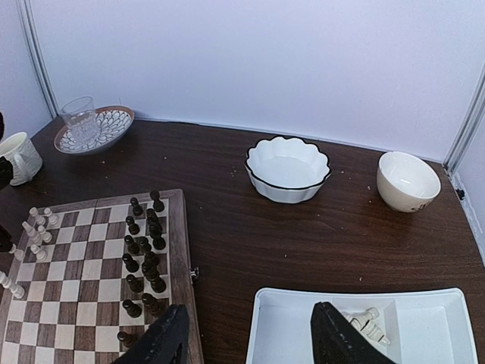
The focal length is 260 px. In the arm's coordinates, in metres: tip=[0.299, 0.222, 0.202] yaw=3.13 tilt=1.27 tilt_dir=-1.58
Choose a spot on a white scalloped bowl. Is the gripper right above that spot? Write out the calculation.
White scalloped bowl: pixel (289, 170)
Where the gripper would land: below the picture
Gap right in the picture ≈ 0.067 m
Gap up in the picture ≈ 0.317 m
Picture right, in the arm's axes = (cos(yaw), sin(yaw)) = (cos(3.13), sin(3.13)) = (-1.000, 0.012)
Picture up, in the arm's axes = (-sin(yaw), cos(yaw)) = (-0.012, -1.000)
Move = gap right × picture right + gap up × picture up = 0.067 × (-1.000, 0.012) + 0.317 × (-0.012, -1.000) = (-0.071, -0.316) m
Goal = tip + move = (0.299, 0.222) + (-0.071, -0.316) = (0.228, -0.094) m
Length of the move = √((-0.071)² + (-0.316)²) = 0.324 m
Lined up (within 0.02 m)? 0.324 ≥ 0.02, so no
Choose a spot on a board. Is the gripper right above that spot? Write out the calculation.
Board: pixel (68, 318)
Where the gripper would land: below the picture
Gap right in the picture ≈ -0.214 m
Gap up in the picture ≈ 0.027 m
Picture right, in the arm's axes = (cos(yaw), sin(yaw)) = (cos(3.13), sin(3.13)) = (-1.000, 0.012)
Picture up, in the arm's axes = (-sin(yaw), cos(yaw)) = (-0.012, -1.000)
Move = gap right × picture right + gap up × picture up = -0.214 × (-1.000, 0.012) + 0.027 × (-0.012, -1.000) = (0.214, -0.030) m
Goal = tip + move = (0.299, 0.222) + (0.214, -0.030) = (0.513, 0.192) m
Length of the move = √(0.214² + (-0.030)²) = 0.216 m
Lined up (within 0.02 m)? 0.216 ≥ 0.02, so no
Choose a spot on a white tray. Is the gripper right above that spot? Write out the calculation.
White tray: pixel (427, 326)
Where the gripper would land: below the picture
Gap right in the picture ≈ 0.223 m
Gap up in the picture ≈ 0.022 m
Picture right, in the arm's axes = (cos(yaw), sin(yaw)) = (cos(3.13), sin(3.13)) = (-1.000, 0.012)
Picture up, in the arm's axes = (-sin(yaw), cos(yaw)) = (-0.012, -1.000)
Move = gap right × picture right + gap up × picture up = 0.223 × (-1.000, 0.012) + 0.022 × (-0.012, -1.000) = (-0.223, -0.019) m
Goal = tip + move = (0.299, 0.222) + (-0.223, -0.019) = (0.076, 0.203) m
Length of the move = √((-0.223)² + (-0.019)²) = 0.224 m
Lined up (within 0.02 m)? 0.224 ≥ 0.02, so no
